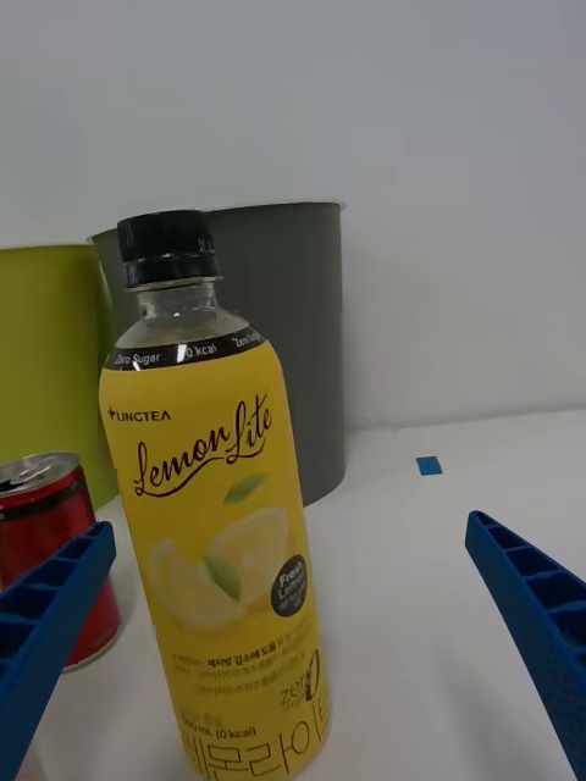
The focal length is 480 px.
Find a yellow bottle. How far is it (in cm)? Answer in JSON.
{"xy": [198, 430], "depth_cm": 14.0}
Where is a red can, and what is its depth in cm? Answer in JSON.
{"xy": [37, 505], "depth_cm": 22.5}
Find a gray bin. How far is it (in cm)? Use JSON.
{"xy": [287, 272], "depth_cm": 32.5}
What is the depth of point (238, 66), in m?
0.425
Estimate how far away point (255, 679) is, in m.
0.163
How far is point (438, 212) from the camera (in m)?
0.460
